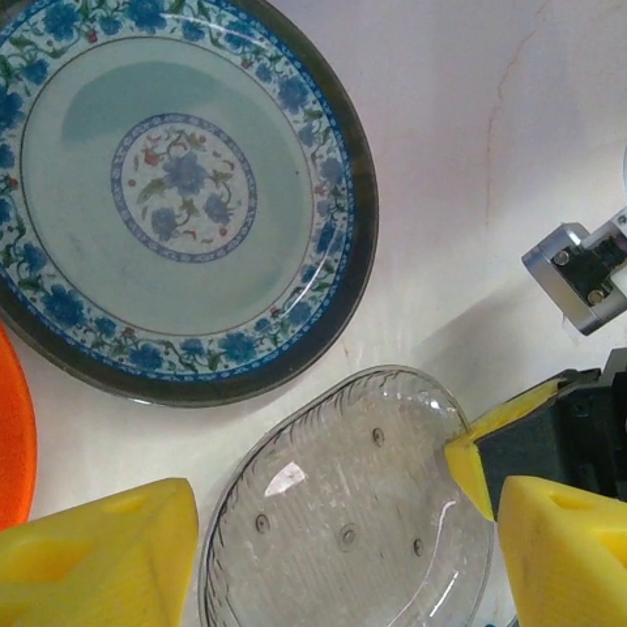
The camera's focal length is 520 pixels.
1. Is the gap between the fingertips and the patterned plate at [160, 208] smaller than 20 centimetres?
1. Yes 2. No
1
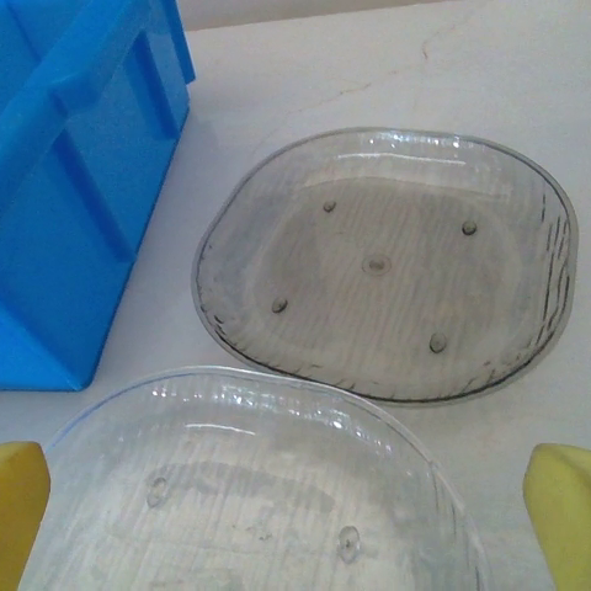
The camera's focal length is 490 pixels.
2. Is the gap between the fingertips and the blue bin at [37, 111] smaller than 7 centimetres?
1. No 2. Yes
1
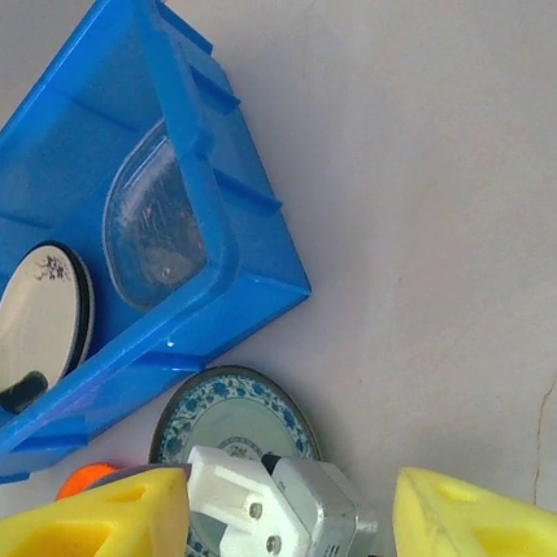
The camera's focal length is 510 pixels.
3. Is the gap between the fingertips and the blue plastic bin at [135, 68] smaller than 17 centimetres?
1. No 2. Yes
1
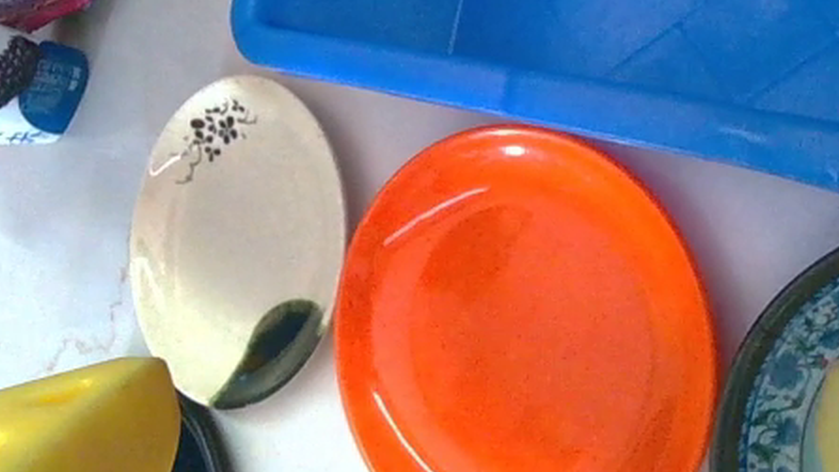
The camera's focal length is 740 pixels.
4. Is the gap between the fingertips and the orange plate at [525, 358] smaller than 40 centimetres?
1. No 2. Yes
2
